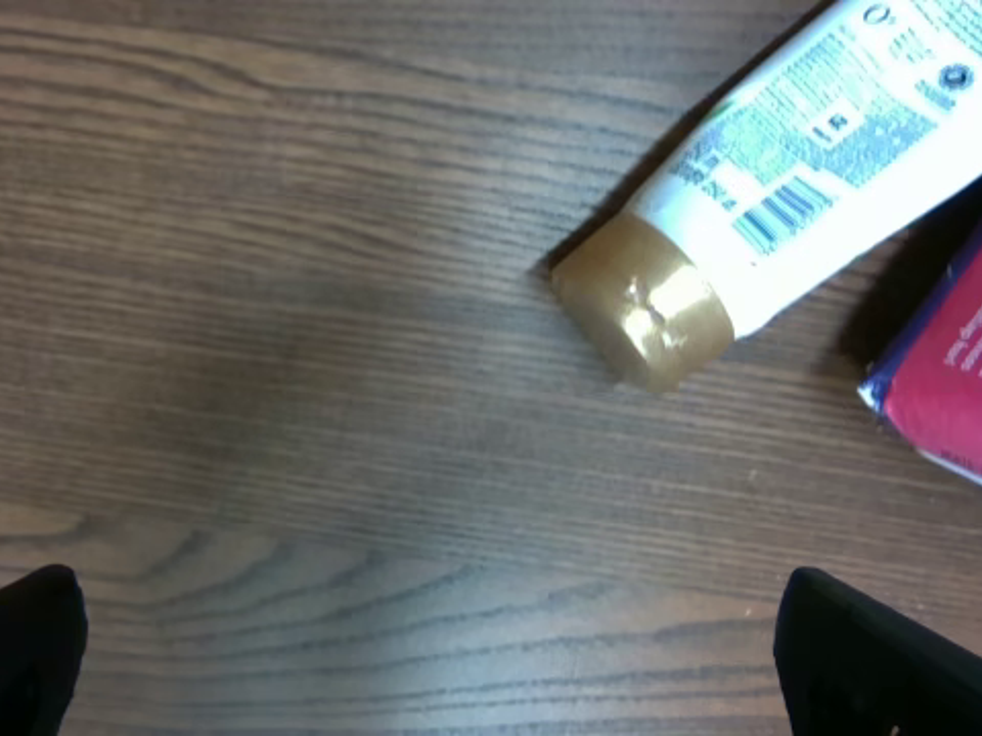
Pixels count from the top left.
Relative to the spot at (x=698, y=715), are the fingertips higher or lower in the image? The fingertips are higher in the image.
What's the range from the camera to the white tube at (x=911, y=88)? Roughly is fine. 17 cm from the camera.
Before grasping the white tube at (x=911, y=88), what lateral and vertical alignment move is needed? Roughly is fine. Adjust 13 cm right and 6 cm up.
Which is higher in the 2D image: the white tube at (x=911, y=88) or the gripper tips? In the 2D image, the white tube at (x=911, y=88) appears higher than the gripper tips.
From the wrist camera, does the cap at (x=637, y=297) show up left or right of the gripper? It's right for the cap at (x=637, y=297).
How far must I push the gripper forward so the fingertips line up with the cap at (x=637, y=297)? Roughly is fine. About 9 cm.
